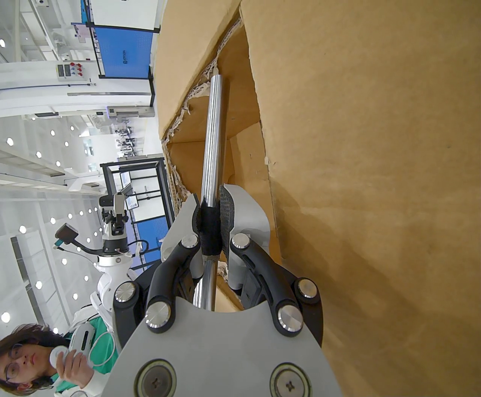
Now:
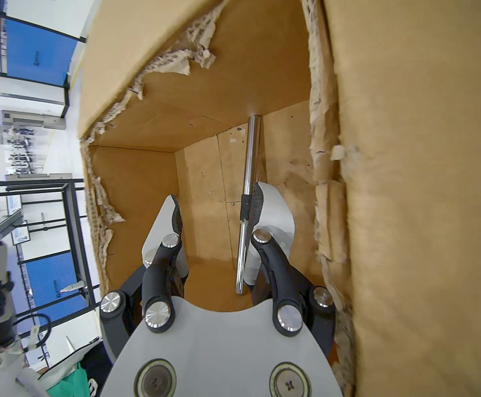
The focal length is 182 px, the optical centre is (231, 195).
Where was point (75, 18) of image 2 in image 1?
[147, 13]
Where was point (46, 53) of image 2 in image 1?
[130, 51]
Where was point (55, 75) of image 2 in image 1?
[141, 69]
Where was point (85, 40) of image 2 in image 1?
[158, 30]
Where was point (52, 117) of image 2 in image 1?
[144, 107]
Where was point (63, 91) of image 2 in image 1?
[149, 83]
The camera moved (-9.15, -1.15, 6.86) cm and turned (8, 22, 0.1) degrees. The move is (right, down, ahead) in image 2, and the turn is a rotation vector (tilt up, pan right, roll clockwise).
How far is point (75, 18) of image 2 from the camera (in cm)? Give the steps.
In image 1: (147, 13)
Lens distortion: too large to triangulate
Depth ≈ 217.1 cm
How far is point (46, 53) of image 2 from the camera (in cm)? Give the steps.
In image 1: (130, 51)
Lens distortion: too large to triangulate
Depth ≈ 259.9 cm
